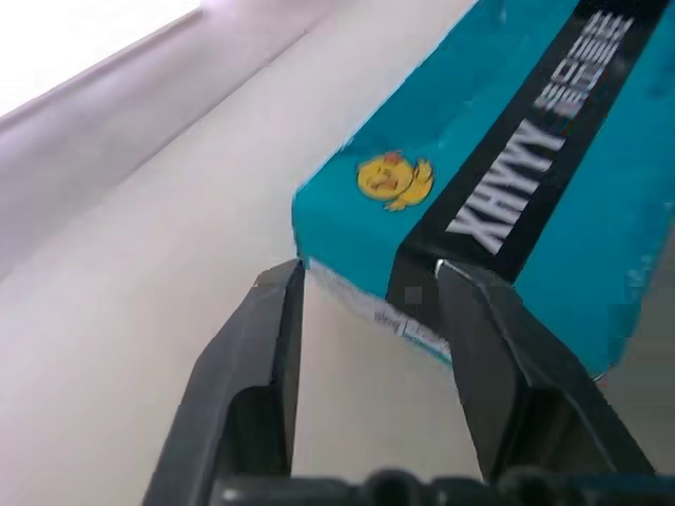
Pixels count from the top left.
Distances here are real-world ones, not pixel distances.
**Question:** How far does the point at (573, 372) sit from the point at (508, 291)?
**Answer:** 0.019 m.

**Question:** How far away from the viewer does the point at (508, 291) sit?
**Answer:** 0.079 m.

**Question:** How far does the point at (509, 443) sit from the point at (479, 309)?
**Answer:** 0.023 m.

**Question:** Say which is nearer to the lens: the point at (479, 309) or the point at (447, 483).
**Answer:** The point at (447, 483).

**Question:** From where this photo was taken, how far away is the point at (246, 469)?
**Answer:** 0.066 m.

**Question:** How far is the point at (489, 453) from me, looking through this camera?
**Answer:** 0.072 m.

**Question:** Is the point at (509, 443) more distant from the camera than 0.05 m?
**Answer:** Yes.

